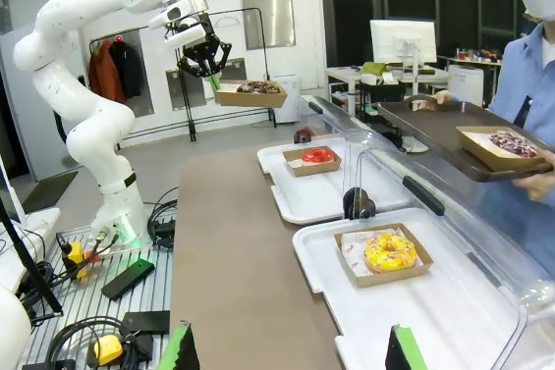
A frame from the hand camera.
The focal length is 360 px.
Query: Would a small pan to the right move the donut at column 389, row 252 closer to the edge of the picture?
Result: no
Query: To retreat from the donut, should a gripper at the image's centre head right or left in the picture?
Result: left
